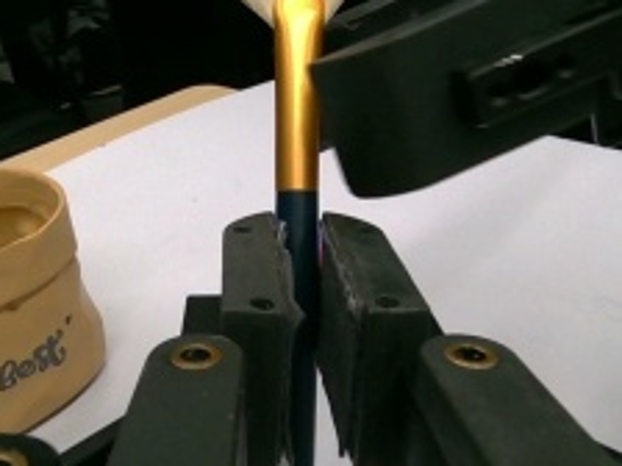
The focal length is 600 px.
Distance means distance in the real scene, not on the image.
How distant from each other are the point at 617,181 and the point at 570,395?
0.638ft

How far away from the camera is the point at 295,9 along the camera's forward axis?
0.318 feet

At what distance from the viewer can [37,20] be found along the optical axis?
3.413 ft

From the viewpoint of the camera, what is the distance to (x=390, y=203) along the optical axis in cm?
35.8

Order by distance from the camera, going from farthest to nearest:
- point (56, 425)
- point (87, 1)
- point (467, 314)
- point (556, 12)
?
point (87, 1) > point (467, 314) > point (56, 425) > point (556, 12)

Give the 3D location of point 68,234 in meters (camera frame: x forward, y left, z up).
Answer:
(0.204, 0.085, -0.001)

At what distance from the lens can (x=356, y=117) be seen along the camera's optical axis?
3.77 inches

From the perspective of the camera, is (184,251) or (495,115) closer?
(495,115)

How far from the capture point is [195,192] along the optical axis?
37.3 cm

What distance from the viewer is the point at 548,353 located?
252mm

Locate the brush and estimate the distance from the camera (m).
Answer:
(298, 142), 0.097 m

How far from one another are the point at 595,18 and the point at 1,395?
19.8 centimetres

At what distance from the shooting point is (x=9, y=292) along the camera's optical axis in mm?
184

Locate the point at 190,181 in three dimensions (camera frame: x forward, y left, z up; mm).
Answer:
(386, 79, 33)

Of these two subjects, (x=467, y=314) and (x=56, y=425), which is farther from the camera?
(x=467, y=314)

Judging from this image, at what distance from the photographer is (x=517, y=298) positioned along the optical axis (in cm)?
28.4

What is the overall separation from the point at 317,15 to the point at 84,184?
32.2 centimetres

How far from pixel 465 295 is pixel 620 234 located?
0.104m
